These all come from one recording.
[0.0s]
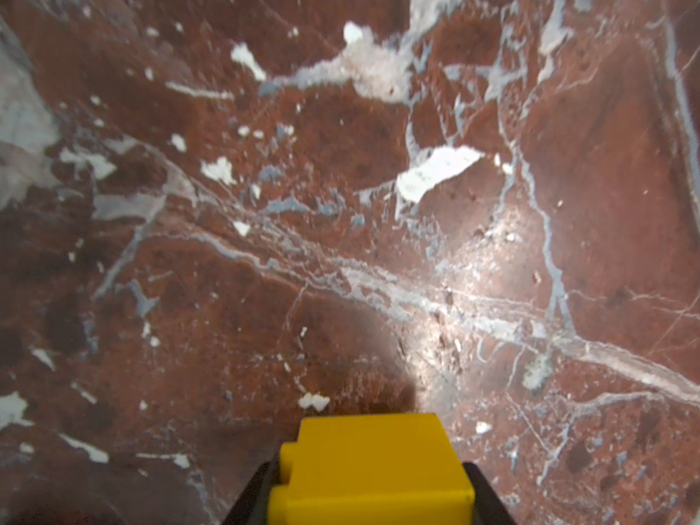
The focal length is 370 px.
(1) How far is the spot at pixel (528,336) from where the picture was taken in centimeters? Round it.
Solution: Approximately 12 cm.
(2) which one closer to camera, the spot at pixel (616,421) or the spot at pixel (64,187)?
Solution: The spot at pixel (64,187).
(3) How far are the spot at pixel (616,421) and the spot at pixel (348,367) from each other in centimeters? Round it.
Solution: Approximately 10 cm.
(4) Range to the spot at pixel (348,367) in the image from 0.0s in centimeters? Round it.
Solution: Approximately 11 cm.
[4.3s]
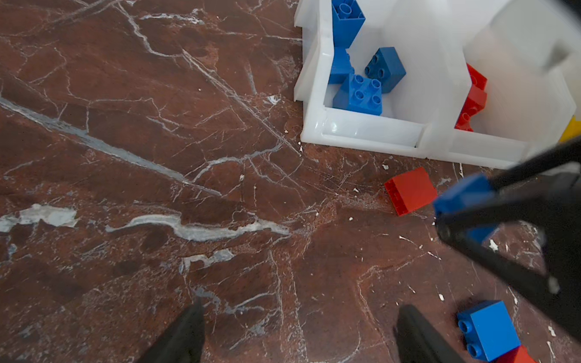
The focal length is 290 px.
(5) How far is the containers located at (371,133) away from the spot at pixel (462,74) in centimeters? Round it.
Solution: Approximately 9 cm.
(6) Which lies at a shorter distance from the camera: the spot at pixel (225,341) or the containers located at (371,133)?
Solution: The spot at pixel (225,341).
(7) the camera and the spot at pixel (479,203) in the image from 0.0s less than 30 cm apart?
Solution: Yes.
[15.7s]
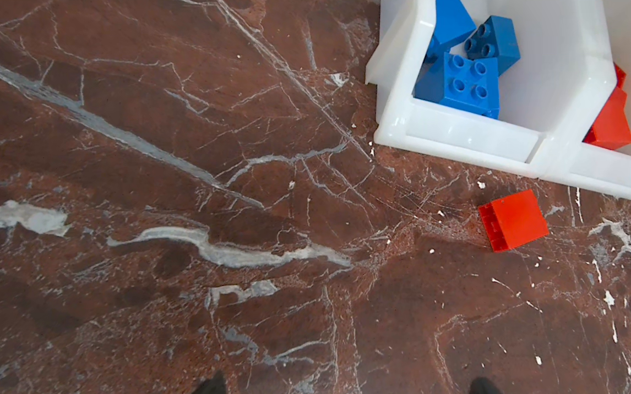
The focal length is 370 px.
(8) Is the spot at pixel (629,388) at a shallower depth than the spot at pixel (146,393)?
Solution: No.
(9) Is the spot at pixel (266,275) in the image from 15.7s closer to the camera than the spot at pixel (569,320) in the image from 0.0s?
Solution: No.
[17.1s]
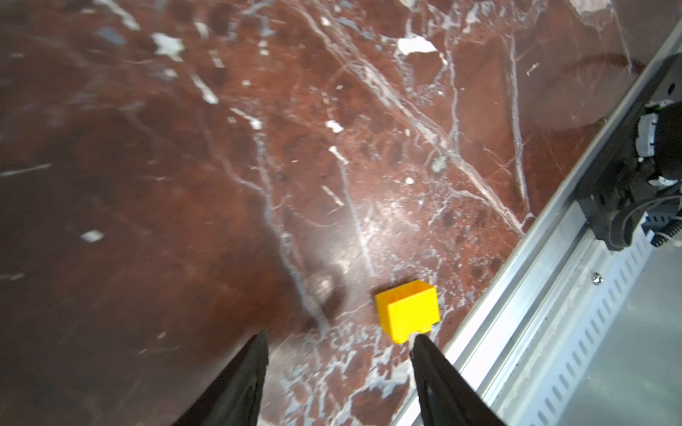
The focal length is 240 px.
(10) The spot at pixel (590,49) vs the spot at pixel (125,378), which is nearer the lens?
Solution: The spot at pixel (125,378).
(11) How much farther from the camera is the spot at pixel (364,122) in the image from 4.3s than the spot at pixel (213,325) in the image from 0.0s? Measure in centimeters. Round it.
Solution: 13 cm.
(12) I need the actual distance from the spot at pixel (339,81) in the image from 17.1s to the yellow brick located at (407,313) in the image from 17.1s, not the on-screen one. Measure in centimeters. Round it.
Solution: Approximately 13 cm.
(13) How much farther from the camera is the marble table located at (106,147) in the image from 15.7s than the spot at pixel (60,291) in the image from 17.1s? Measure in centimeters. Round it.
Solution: 11 cm.
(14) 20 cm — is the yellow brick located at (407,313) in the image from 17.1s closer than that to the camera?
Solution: Yes.
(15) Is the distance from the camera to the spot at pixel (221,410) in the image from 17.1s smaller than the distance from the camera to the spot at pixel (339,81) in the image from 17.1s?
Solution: Yes.
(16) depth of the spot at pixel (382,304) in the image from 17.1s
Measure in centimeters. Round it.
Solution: Approximately 13 cm.
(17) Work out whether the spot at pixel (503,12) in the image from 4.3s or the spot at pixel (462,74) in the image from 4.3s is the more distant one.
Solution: The spot at pixel (462,74) in the image from 4.3s.
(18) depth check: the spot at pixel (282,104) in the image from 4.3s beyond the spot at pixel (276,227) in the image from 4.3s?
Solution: Yes.
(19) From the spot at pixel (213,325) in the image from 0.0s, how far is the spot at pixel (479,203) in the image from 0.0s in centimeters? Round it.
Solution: Approximately 9 cm.
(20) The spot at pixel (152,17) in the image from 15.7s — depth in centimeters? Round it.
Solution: Approximately 23 cm.
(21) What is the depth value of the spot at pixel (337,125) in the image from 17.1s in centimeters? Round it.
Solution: Approximately 13 cm.
